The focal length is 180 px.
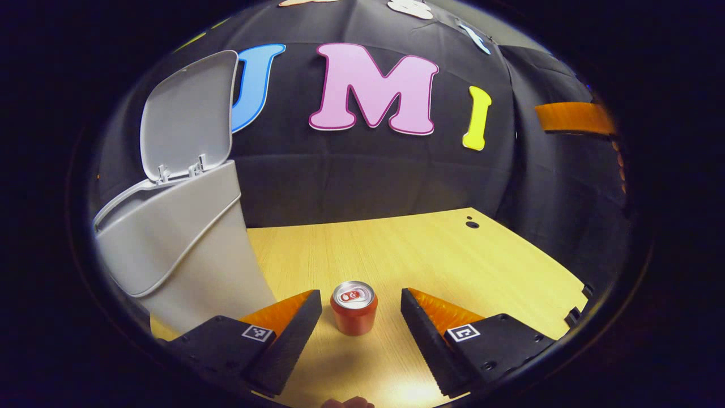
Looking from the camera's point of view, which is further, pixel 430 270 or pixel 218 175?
pixel 430 270

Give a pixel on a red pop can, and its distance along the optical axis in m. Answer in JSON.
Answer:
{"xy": [354, 308], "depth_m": 0.190}

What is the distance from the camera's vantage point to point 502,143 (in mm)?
562

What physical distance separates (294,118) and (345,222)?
1.316 ft

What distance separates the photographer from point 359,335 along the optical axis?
0.770 feet

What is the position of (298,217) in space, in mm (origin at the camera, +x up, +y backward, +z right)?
(-31, -551, -202)

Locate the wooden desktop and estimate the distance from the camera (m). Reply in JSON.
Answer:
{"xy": [419, 255], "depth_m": 0.455}

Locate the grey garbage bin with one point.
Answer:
(175, 243)

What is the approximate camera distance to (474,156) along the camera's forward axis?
0.570 m

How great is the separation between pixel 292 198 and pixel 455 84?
67.4cm

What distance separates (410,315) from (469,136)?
25.85 inches

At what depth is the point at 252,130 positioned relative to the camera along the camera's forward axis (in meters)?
0.352

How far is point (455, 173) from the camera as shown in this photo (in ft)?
1.951

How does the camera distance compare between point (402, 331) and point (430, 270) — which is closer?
point (402, 331)

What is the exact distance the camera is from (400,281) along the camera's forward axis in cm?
36.6

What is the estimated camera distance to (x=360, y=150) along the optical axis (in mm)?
471

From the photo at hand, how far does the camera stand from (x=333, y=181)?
20.02 inches

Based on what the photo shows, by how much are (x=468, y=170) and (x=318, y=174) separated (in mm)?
546

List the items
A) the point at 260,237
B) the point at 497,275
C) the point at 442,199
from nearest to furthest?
the point at 497,275 → the point at 260,237 → the point at 442,199

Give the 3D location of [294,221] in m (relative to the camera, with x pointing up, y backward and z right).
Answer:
(-0.046, -0.556, -0.215)
